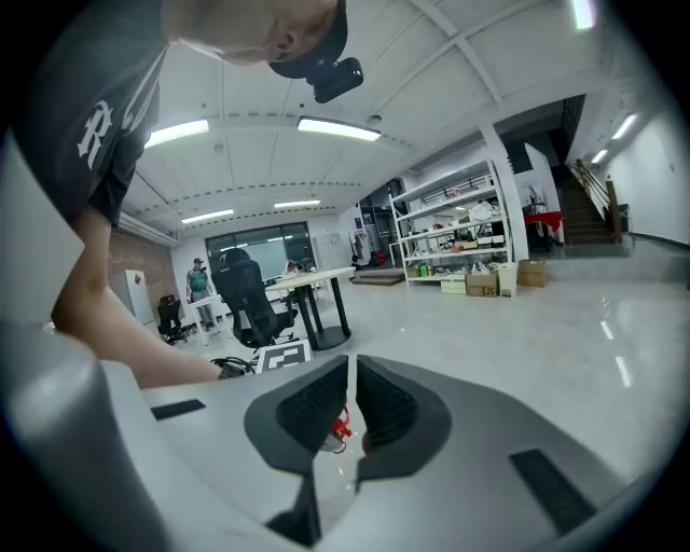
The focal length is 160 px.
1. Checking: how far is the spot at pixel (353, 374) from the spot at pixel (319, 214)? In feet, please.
18.3 ft
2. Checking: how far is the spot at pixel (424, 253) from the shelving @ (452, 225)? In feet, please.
2.7 ft
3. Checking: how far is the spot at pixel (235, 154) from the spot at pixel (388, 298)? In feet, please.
11.8 ft
